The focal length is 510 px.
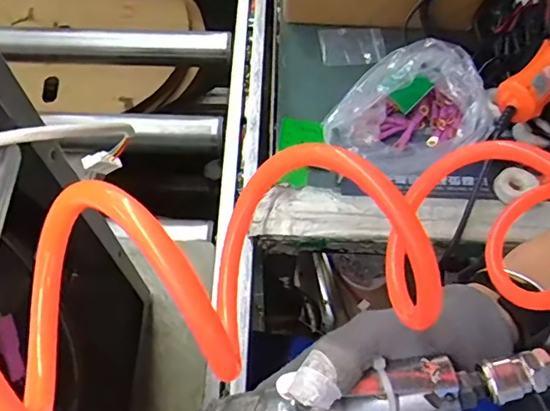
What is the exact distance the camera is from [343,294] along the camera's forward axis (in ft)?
2.965

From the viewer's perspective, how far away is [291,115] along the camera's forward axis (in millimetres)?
616

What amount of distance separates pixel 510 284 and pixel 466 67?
361 millimetres

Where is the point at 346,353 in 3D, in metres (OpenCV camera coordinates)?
(0.035, 0.071, 0.245)

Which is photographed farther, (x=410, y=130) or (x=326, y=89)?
(x=326, y=89)

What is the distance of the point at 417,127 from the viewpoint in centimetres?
57.3

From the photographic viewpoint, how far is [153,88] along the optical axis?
84.0cm

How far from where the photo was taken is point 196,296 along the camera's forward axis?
0.443 ft

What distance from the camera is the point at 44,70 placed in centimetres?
84.0

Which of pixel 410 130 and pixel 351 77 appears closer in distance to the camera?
pixel 410 130

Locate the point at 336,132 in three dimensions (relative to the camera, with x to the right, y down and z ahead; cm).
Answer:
(6.5, -7.8, 53.9)

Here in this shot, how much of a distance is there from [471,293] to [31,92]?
2.503ft

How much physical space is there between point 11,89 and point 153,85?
620 mm

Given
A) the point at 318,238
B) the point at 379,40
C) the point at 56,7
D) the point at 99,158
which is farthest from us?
the point at 56,7

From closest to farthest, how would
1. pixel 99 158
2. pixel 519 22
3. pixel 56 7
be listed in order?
pixel 99 158 < pixel 519 22 < pixel 56 7

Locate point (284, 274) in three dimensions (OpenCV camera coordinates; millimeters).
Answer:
(11, 84, 619)

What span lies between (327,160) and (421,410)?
6.02 inches

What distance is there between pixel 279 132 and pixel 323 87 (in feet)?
0.299

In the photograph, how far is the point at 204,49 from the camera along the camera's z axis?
2.352ft

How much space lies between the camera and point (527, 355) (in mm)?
263

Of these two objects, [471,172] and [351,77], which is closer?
[471,172]

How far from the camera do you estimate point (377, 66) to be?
54.0 cm

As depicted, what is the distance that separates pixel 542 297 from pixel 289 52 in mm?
481
